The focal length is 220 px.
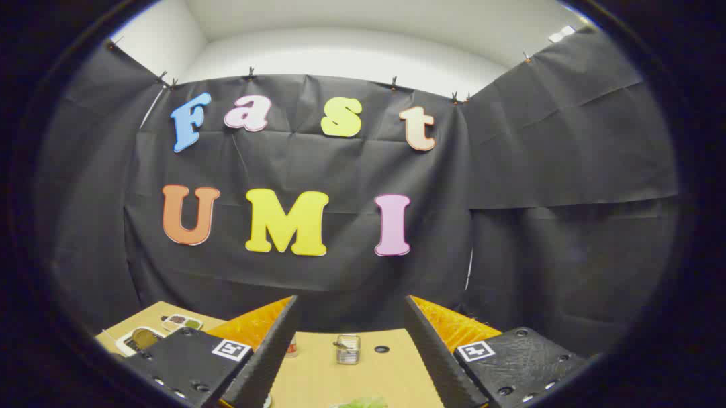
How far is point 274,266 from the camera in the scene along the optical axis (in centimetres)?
83.8

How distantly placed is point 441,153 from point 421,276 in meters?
0.690

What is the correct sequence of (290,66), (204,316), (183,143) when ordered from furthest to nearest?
(290,66), (183,143), (204,316)

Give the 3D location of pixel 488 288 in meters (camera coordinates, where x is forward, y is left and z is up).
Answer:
(0.809, -0.588, -0.449)

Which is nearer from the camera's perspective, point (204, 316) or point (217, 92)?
point (204, 316)

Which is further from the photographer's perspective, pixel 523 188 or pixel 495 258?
pixel 495 258

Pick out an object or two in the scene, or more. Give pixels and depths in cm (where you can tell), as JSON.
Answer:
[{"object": "white plate", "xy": [124, 342]}, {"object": "small metal toaster", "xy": [347, 349], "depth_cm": 54.2}, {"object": "wooden table", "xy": [317, 380]}, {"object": "small dish", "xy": [183, 321]}]

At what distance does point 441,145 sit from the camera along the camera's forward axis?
1.003 m

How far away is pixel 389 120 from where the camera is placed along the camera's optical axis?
0.997 metres

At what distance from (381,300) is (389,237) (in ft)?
1.166

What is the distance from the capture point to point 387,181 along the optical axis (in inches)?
38.01

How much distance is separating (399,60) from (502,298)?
5.301 ft

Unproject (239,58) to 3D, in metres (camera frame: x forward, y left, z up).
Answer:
(0.901, 0.797, 1.095)

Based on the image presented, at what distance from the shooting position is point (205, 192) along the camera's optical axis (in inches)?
31.18

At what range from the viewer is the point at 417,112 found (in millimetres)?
1020

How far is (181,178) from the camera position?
0.755m

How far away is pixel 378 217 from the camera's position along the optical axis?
94.0 centimetres

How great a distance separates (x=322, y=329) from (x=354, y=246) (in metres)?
0.501
